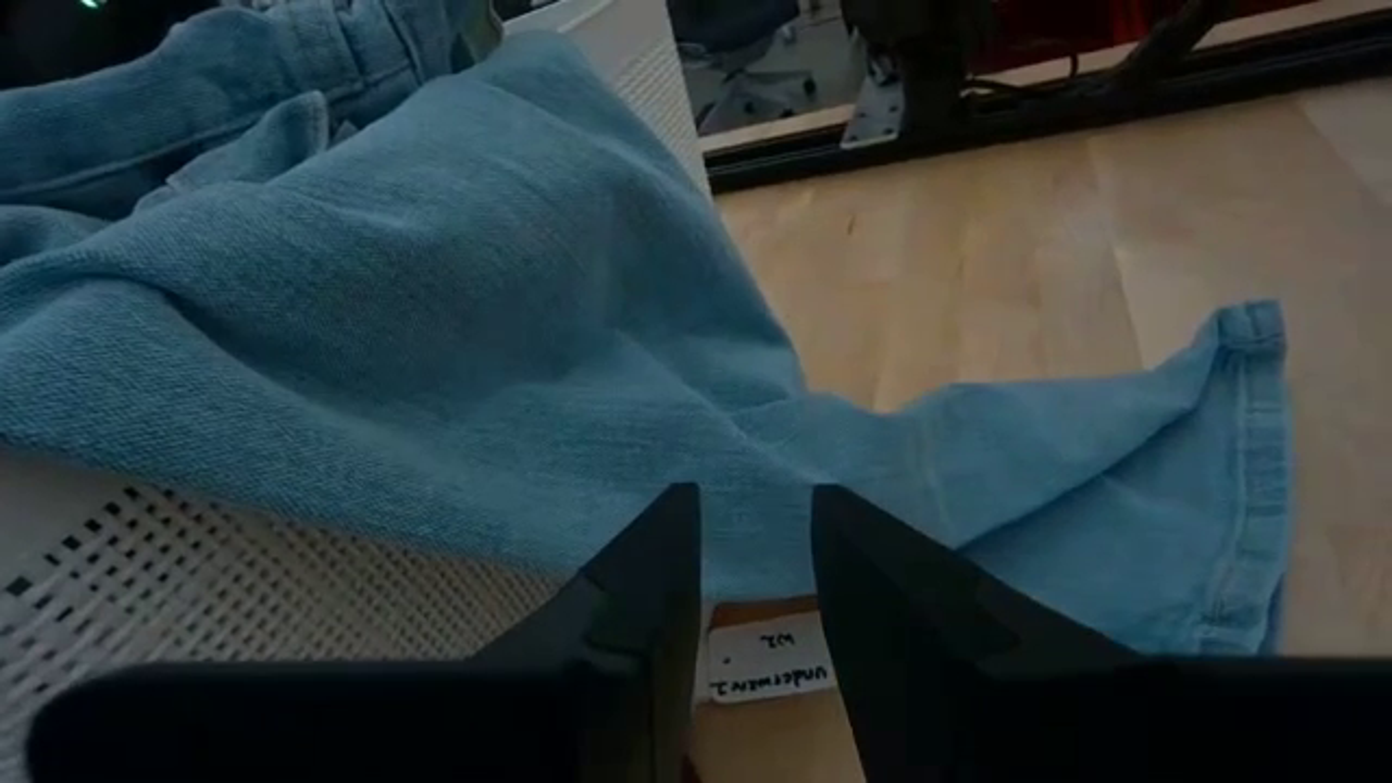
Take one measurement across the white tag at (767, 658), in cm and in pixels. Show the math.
Physical size ≈ 3.1 cm
Endpoints: (761, 622), (774, 697)
Size in the image = √((774 − 761)² + (697 − 622)²) = 76 px
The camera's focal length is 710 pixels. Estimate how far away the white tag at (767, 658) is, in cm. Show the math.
Distance from the camera = focal length × physical size / size in the image = 710 × 3.1 / 76 = 29.0 cm
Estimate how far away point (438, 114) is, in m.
0.164
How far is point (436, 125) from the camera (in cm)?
16.0
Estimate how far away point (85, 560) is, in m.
0.121
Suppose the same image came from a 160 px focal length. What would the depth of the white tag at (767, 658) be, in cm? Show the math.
Distance from the camera = focal length × physical size / size in the image = 160 × 3.1 / 76 = 6.5 cm
